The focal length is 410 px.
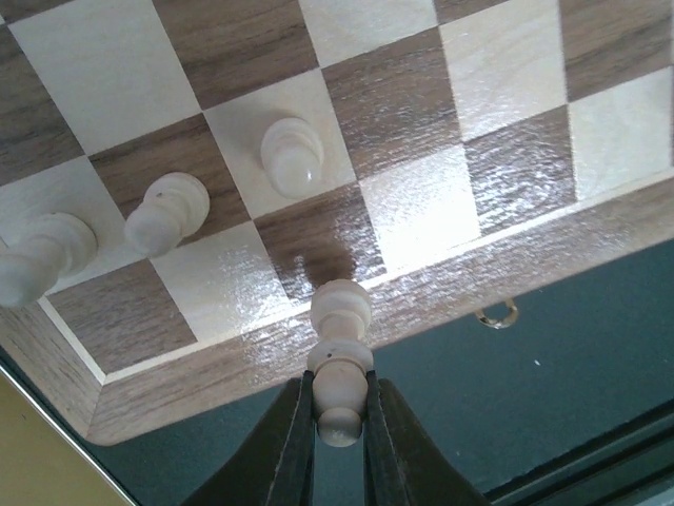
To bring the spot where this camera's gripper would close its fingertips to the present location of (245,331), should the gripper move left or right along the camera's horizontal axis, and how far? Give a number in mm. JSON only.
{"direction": "left", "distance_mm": 29}

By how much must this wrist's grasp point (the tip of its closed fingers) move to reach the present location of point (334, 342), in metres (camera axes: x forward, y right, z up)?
(0.001, -0.002, 0.013)

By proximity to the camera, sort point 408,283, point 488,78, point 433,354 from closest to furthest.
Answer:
point 488,78, point 408,283, point 433,354

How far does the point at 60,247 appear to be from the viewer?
0.097 m

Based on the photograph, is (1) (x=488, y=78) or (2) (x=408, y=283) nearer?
(1) (x=488, y=78)

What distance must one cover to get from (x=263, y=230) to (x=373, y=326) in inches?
1.84

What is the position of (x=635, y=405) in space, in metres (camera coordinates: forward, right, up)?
(0.199, 0.145, -0.073)

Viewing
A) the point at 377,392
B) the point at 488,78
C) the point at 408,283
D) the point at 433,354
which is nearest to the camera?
the point at 377,392

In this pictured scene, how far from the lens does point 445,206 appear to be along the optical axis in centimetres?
11.9

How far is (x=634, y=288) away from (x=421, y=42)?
5.54 inches

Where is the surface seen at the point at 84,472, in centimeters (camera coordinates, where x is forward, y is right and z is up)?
(16.1, -10.0, -8.5)

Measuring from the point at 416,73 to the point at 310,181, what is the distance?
0.145 ft

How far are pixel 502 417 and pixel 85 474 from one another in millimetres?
178

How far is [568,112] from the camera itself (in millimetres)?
112

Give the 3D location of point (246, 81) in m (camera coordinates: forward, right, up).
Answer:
(0.099, -0.022, 0.042)

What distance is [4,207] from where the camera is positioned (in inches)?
4.02

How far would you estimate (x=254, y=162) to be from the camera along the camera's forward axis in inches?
4.19

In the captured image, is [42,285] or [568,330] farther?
[568,330]

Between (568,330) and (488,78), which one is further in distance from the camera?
(568,330)

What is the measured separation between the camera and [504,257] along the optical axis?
0.129 metres

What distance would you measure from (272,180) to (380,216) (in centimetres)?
4.2

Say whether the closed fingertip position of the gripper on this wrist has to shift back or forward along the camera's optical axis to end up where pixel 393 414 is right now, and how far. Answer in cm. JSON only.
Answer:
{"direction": "back", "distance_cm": 2.5}

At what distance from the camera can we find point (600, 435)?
0.671 feet

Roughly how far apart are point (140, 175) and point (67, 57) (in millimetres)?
29

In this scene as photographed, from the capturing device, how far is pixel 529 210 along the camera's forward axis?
0.123m

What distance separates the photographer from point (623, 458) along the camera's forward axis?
0.700 ft

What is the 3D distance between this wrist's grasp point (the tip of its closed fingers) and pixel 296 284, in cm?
3.9
